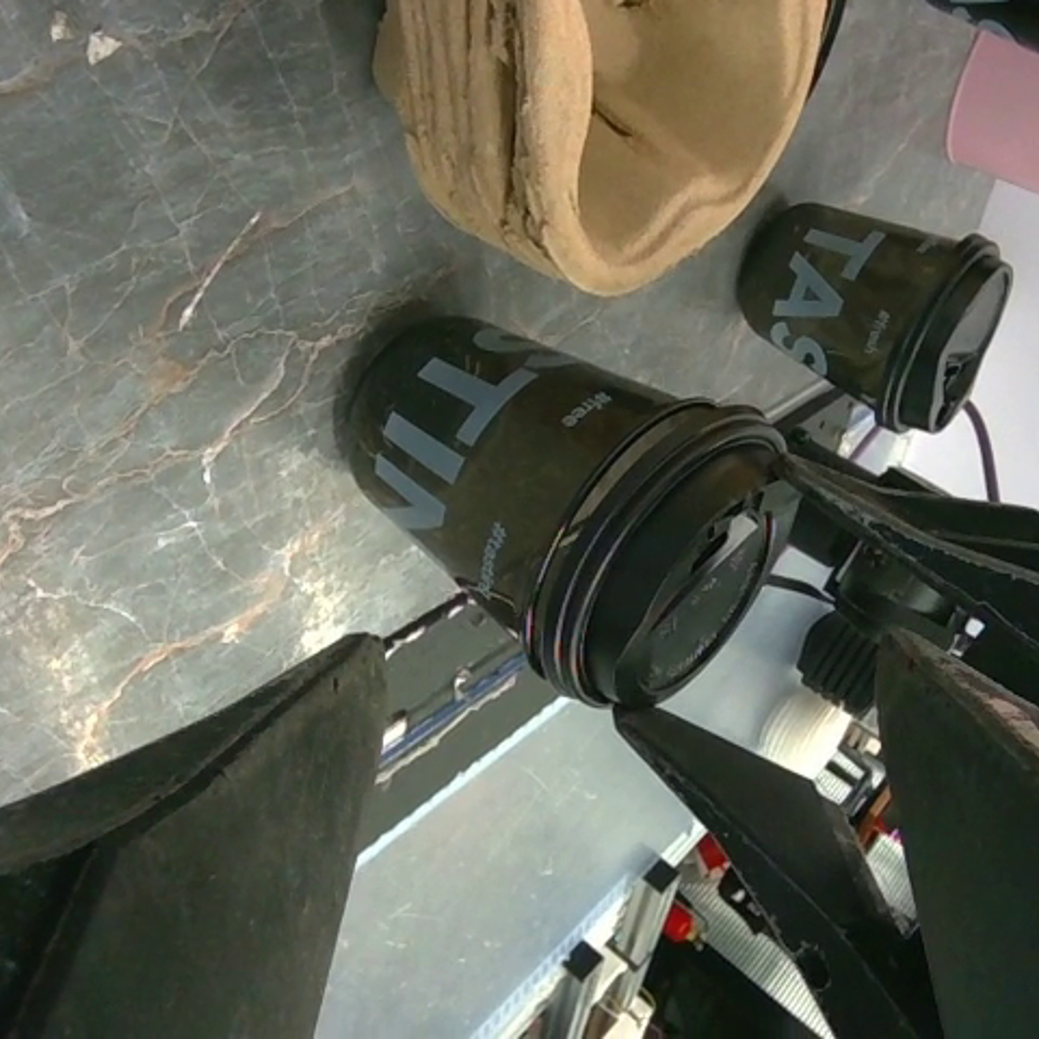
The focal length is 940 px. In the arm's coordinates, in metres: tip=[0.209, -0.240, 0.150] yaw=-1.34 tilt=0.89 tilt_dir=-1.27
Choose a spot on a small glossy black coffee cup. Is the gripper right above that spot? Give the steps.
Small glossy black coffee cup: at (875, 297)
Spot straight below the gripper: (135, 314)
Error right in the image ≈ 0.250 m
Error up in the image ≈ -0.100 m
Image right, in the arm's axes = (cos(yaw), sin(yaw)) = (cos(-1.34), sin(-1.34)) = (0.229, -0.973)
Image up, in the arm's axes = (-sin(yaw), cos(yaw)) = (0.973, 0.229)
Move = error right × image right + error up × image up = 0.250 × (0.229, -0.973) + (-0.100) × (0.973, 0.229) = (-0.040, -0.266) m
New position = tip + move = (0.209, -0.240) + (-0.040, -0.266) = (0.169, -0.506) m
Distance to move = √((-0.040)² + (-0.266)²) = 0.269 m
Lined up (within 0.02 m)? 0.269 ≥ 0.02, so no
